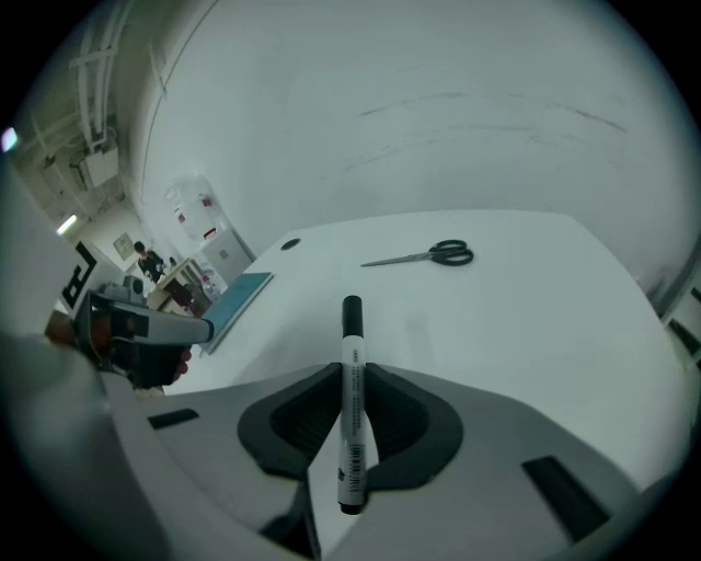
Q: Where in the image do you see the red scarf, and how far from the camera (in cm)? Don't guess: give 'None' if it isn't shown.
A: None
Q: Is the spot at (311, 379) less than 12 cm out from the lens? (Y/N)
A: Y
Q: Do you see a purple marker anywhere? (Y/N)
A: N
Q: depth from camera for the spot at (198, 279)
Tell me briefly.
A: It's 213.1 cm away.
